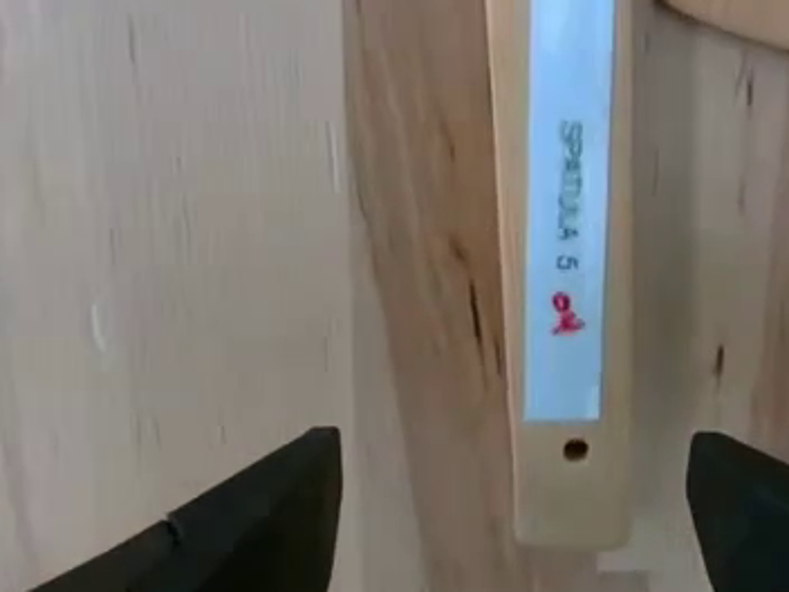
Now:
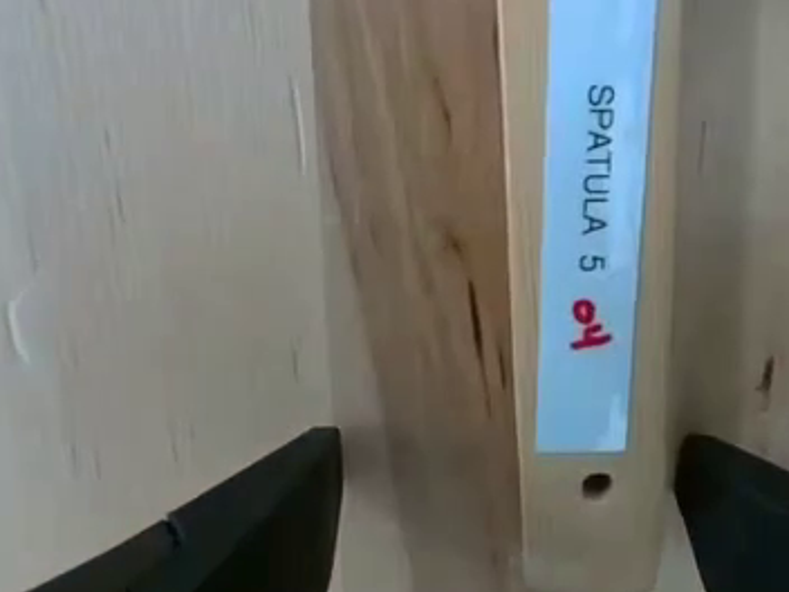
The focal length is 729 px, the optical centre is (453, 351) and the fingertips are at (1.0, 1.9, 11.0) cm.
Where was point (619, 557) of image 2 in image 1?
[596, 514]
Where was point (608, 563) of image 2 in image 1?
[586, 520]
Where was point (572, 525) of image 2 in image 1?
[556, 485]
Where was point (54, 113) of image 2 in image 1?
[138, 145]
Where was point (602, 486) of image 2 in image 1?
[580, 450]
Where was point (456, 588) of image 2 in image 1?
[458, 549]
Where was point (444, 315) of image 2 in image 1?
[450, 309]
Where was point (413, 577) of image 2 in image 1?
[422, 539]
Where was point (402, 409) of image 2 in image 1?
[413, 386]
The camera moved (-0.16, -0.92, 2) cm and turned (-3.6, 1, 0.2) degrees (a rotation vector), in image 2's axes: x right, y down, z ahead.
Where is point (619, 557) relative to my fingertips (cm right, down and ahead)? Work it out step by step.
Same point in image 1: (596, 514)
Lens distortion: small
Without the rotation = (596, 514) rotated by (3.6, -1, -0.2) degrees = (582, 466)
Parallax in y = 466 - 557 = -91 px
Pixels from centre = 466 - 351 = 115 px
Depth = (focal length * move down - pixels from centre * move ahead) / parallax = (729 * (-0.92) - 115 * 2) / (-91) = (-670.68 - 230) / (-91) = -900.68 / (-91) = 9.9 cm
Right of the camera = (x - centre x) * depth / focal length = (619 - 453) * 9.9 / 729 = 2.3 cm
Down from the camera = (y - centre y) * depth / focal length = (557 - 351) * 9.9 / 729 = 2.8 cm
From the fingertips = (right, down, depth) - fingertips = (2.3, 2.8, 9.9) - (1.0, 1.9, 11.0) = (1.3, 0.9, -1.1) cm
Is that point where the fingertips would close? yes
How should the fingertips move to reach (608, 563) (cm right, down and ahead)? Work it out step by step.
Same point in image 1: (586, 520)
Lens distortion: small
Without the rotation = (586, 520) rotated by (3.6, -1, -0.2) degrees = (572, 471)
Parallax in y = 471 - 563 = -92 px
Pixels from centre = 471 - 351 = 120 px
Depth = (focal length * move down - pixels from centre * move ahead) / parallax = (729 * (-0.92) - 120 * 2) / (-92) = (-670.68 - 240) / (-92) = -910.68 / (-92) = 9.9 cm
Right of the camera = (x - centre x) * depth / focal length = (608 - 453) * 9.9 / 729 = 2.1 cm
Down from the camera = (y - centre y) * depth / focal length = (563 - 351) * 9.9 / 729 = 2.9 cm
From the fingertips = (right, down, depth) - fingertips = (2.1, 2.9, 9.9) - (1.0, 1.9, 11.0) = (1.1, 1.0, -1.1) cm
Is that point where the fingertips would close? yes
